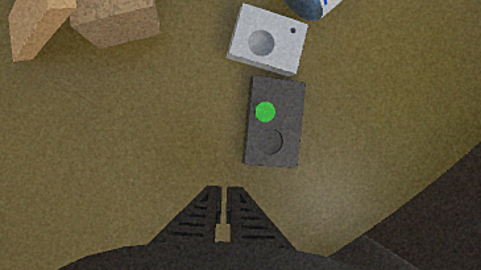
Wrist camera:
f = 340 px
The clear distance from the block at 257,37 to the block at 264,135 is 0.3in.
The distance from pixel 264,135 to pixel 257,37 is 4.5in.
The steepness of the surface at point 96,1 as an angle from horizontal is 0 deg.
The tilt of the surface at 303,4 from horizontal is 90 deg.
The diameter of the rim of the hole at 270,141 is 1.2in.
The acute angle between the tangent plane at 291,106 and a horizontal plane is 0 deg.
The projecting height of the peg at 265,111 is 0.3in.
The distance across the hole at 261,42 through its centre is 1.2in.
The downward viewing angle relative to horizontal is 80 deg.
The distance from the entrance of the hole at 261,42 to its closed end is 0.7in.
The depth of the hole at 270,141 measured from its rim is 0.3in.
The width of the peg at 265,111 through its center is 0.9in.
